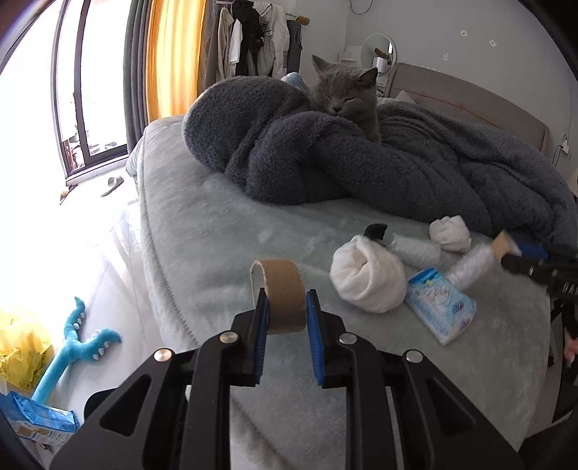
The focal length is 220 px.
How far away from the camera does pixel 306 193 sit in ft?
0.99

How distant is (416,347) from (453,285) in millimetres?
91

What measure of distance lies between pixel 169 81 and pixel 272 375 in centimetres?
186.2

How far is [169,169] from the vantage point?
0.37 meters

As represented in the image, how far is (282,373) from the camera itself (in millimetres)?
124

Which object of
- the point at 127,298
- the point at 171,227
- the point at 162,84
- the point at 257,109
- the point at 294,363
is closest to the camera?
the point at 294,363

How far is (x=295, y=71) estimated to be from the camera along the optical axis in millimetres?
1548

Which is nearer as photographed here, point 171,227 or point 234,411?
point 234,411

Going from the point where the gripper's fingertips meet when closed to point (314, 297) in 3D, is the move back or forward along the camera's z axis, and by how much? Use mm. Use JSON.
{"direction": "back", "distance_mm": 22}

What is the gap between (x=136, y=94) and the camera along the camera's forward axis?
1.08 meters

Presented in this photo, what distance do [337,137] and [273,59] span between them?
1849 millimetres

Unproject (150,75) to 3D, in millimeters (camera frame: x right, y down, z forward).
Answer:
(-1004, -1203, 1052)

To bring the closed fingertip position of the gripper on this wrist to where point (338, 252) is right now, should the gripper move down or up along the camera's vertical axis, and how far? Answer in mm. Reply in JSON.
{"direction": "up", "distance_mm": 24}

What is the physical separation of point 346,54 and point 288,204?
2.66m

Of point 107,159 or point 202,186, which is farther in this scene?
point 107,159

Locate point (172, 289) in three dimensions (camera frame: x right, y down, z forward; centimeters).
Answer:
(-10.5, 4.6, 18.1)

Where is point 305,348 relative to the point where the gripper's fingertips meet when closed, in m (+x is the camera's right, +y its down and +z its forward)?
(0.012, 0.038, 0.006)

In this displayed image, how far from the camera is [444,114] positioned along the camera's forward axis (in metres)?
1.23

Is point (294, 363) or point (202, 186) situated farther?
point (202, 186)

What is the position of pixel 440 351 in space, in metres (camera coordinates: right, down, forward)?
(0.122, 0.088, 0.128)

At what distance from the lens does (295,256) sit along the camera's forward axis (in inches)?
8.23

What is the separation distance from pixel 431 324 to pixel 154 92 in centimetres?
191.4

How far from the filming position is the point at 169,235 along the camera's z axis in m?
0.23

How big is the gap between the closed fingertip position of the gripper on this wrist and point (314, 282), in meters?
0.06

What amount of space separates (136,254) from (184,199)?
692 mm

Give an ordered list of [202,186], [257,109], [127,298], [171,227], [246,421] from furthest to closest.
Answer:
[127,298] > [202,186] > [257,109] > [171,227] > [246,421]

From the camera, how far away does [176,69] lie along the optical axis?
1.16 metres
